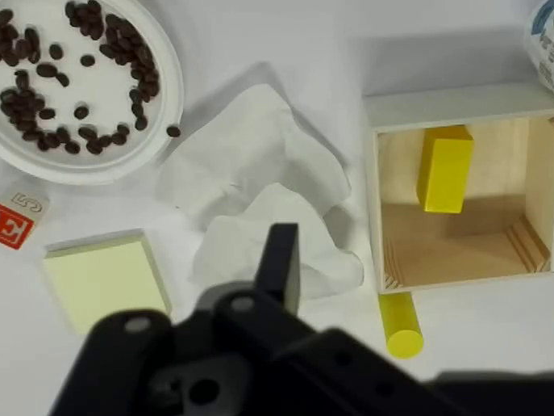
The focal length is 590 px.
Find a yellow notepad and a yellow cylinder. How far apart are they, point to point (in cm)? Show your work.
Yellow notepad: at (108, 276), depth ≈ 47.9 cm
Yellow cylinder: at (400, 326), depth ≈ 46.1 cm
Gap in the image plane ≈ 23.8 cm
Depth gap = 47.9 - 46.1 = 1.8 cm
Distance = sqrt(gap in the image plane^2 + depth gap^2) = sqrt(23.8^2 + 1.8^2) = 23.9 cm
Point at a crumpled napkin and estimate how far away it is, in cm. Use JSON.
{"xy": [264, 168], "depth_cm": 45.2}
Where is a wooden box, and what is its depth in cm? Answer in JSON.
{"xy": [467, 273], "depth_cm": 45.2}
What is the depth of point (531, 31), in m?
0.414
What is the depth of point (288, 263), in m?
0.134
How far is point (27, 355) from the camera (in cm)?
51.7
